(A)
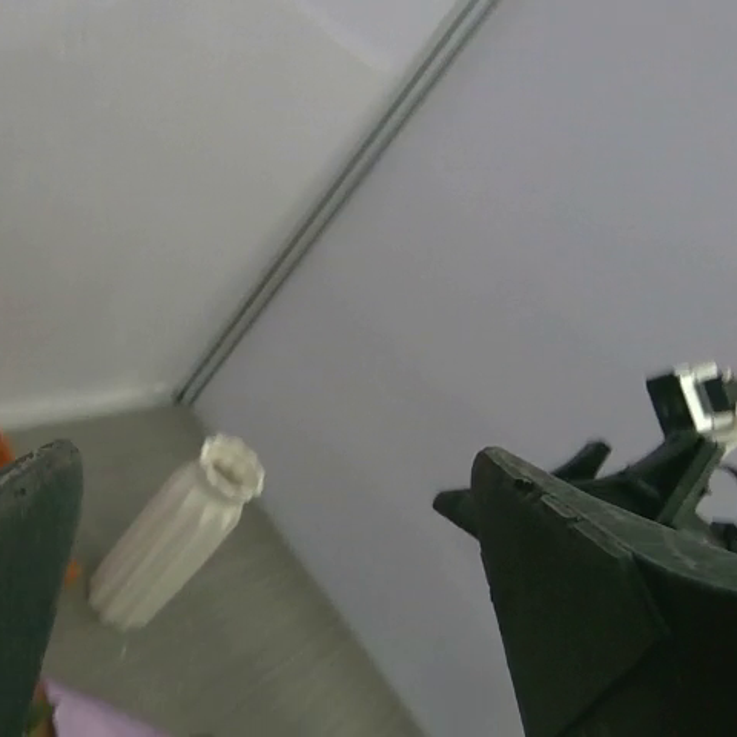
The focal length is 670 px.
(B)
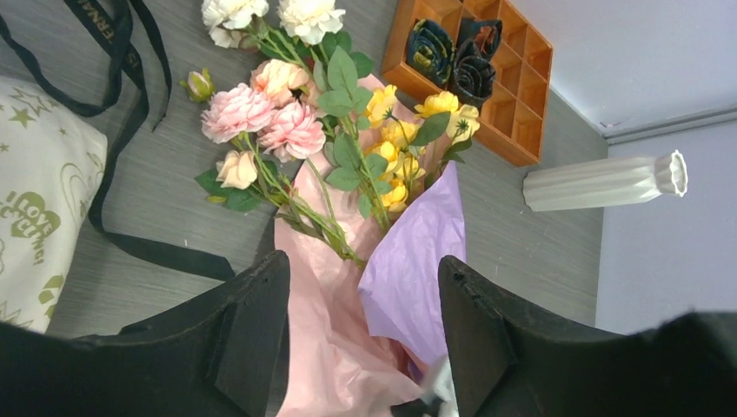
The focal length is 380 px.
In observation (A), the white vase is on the left.
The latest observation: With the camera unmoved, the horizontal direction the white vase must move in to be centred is left.
